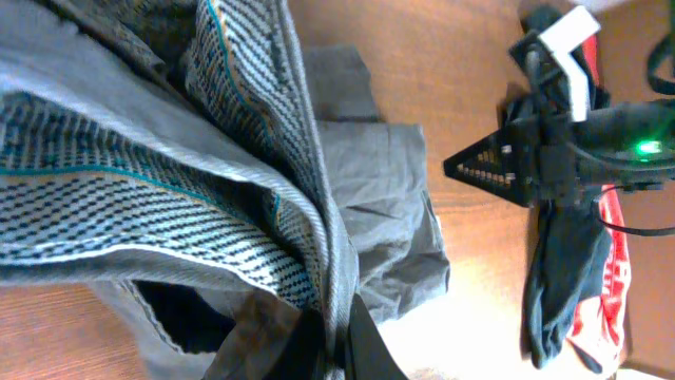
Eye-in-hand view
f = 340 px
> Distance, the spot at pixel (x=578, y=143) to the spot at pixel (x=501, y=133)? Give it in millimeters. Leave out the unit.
52
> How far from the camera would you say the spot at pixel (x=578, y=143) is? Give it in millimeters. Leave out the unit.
244
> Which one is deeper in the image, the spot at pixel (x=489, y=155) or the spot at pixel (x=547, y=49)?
spot at pixel (x=489, y=155)
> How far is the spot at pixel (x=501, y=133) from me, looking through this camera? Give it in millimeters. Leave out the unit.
266
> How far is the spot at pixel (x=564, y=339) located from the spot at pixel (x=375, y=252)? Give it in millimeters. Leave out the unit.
486
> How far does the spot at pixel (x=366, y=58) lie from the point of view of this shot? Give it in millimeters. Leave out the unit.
403
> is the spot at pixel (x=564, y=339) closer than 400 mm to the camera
No
